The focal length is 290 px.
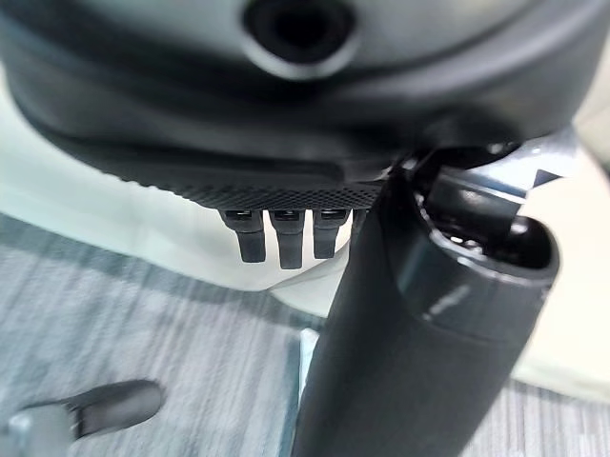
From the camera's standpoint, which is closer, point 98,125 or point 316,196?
point 98,125

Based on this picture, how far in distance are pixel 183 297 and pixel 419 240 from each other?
599 millimetres

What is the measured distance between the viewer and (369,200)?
9.1cm

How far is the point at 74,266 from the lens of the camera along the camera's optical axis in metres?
0.540

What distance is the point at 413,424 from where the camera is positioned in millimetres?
77

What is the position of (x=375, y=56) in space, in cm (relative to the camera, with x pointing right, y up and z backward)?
(0.9, 2.9, -4.5)

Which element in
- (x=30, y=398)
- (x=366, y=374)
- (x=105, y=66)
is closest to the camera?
(x=105, y=66)

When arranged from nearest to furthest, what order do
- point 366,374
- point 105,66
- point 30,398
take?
point 105,66
point 366,374
point 30,398

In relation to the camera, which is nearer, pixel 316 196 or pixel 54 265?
pixel 316 196

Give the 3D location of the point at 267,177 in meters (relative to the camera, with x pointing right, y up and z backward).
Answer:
(-0.012, 0.015, -0.068)

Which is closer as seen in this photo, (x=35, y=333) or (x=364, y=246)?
(x=364, y=246)

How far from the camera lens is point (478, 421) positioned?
0.080m

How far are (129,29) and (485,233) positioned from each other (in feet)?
0.253

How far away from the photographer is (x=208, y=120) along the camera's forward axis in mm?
55

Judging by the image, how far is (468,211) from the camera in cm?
6.6

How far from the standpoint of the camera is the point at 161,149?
0.060 meters

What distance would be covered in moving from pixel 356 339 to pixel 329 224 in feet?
0.199

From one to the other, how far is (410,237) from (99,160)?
69 millimetres

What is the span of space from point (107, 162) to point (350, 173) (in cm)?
5.3

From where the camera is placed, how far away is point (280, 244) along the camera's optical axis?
0.522ft

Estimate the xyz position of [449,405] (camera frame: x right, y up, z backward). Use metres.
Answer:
(0.033, -0.042, -0.072)

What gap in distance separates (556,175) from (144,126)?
8.5 centimetres

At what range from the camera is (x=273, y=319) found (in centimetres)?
64.6
